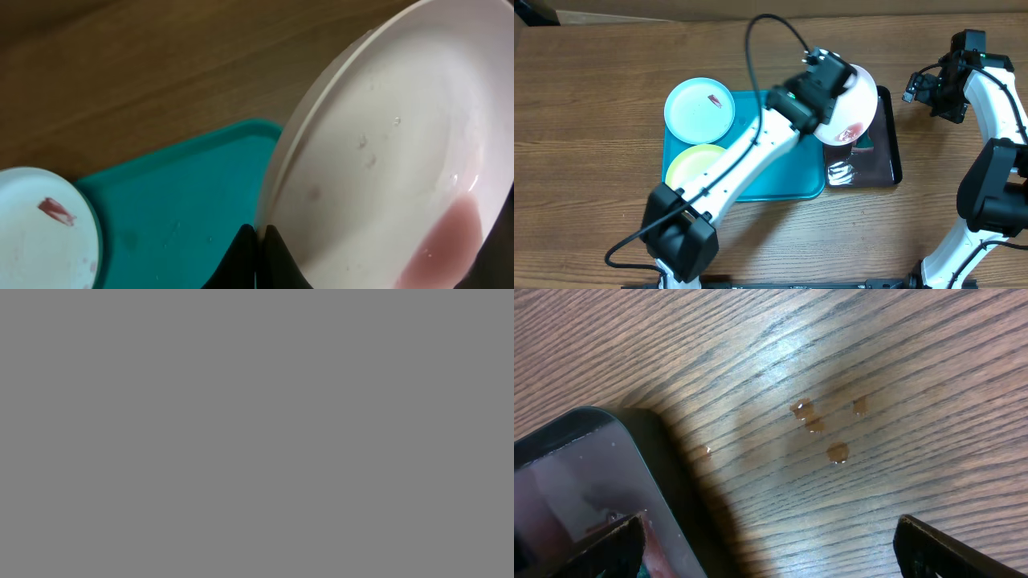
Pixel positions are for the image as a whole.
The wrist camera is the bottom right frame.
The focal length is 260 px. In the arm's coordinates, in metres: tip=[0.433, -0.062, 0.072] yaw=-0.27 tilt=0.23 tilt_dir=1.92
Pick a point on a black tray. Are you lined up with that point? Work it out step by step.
Black tray: pixel (586, 462)
Where the gripper would land: (784, 458)
Offset right in the image ≈ -0.145 m
Offset up in the image ≈ -0.012 m
Image right, in the arm's axes = (cos(yaw), sin(yaw)) = (cos(-0.27), sin(-0.27)) = (0.964, -0.267)
Image up, in the arm's axes = (-sin(yaw), cos(yaw)) = (0.267, 0.964)
Move = offset right * image right + offset up * image up = -0.145 * (0.964, -0.267) + (-0.012) * (0.267, 0.964) = (-0.143, 0.027) m
Target = tip + move = (0.433, -0.062) + (-0.143, 0.027) = (0.290, -0.035) m
Distance to move = sqrt((-0.143)^2 + 0.027^2) = 0.146 m
Lined up (within 0.02 m)? 0.146 >= 0.02, so no
